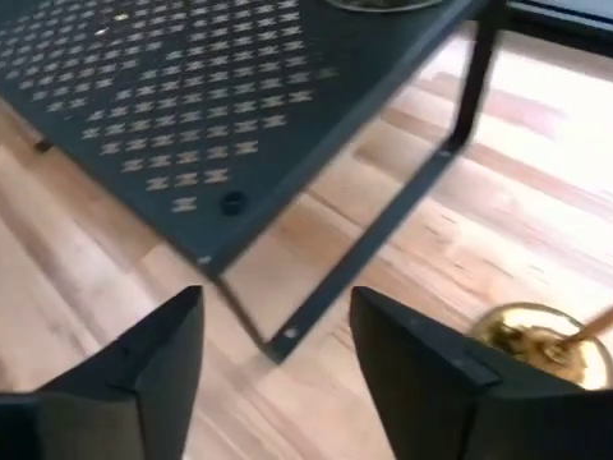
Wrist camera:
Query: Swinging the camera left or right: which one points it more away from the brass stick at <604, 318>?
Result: Left.
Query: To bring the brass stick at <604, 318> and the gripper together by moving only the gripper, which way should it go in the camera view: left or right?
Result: Right.
